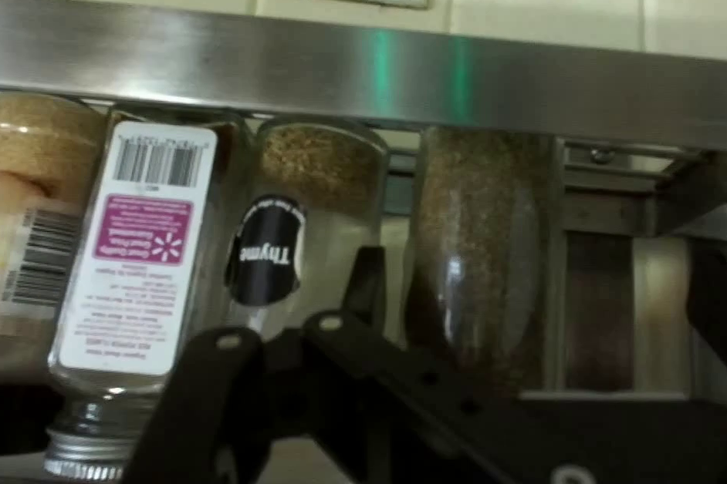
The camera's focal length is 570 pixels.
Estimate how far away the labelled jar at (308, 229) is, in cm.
16.5
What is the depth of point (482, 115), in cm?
13.5
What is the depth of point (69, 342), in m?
0.150
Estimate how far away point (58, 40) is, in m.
0.137
